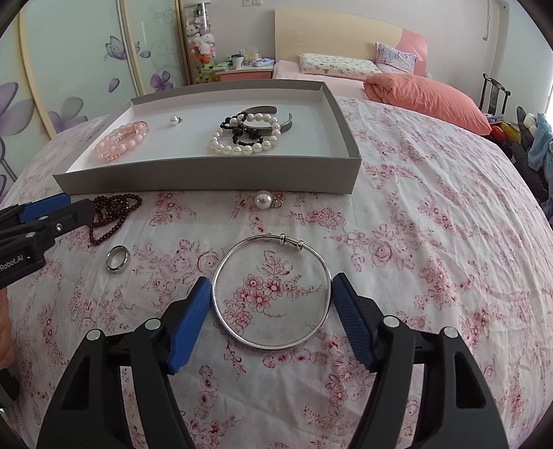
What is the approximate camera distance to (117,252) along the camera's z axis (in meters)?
0.133

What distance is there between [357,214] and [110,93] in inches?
58.04

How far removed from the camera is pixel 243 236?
14.4 centimetres

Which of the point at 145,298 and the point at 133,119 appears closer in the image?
the point at 145,298

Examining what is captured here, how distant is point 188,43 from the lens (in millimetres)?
1340

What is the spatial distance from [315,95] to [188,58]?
2088 mm

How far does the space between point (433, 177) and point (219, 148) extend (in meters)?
0.220

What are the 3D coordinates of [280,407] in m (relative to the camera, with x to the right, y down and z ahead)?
(0.003, 0.090, 0.080)

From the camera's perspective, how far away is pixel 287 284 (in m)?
0.124

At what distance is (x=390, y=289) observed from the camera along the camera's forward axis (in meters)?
0.118

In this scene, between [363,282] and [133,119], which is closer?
[363,282]

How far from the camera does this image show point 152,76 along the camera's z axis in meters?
1.185

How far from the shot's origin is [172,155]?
0.205 meters

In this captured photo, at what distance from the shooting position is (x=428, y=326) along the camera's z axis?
10.1 centimetres

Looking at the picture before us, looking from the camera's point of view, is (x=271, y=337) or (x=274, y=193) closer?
(x=271, y=337)

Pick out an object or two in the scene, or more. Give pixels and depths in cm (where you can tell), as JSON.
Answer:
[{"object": "loose pearl", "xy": [263, 199], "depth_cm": 15.6}, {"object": "silver bangle", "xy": [271, 293]}, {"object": "grey tray", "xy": [207, 176], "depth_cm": 15.6}, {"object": "small silver ring", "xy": [116, 259]}]

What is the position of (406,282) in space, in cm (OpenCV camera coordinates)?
(8.3, 3.7, 12.0)

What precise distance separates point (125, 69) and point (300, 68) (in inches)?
51.58
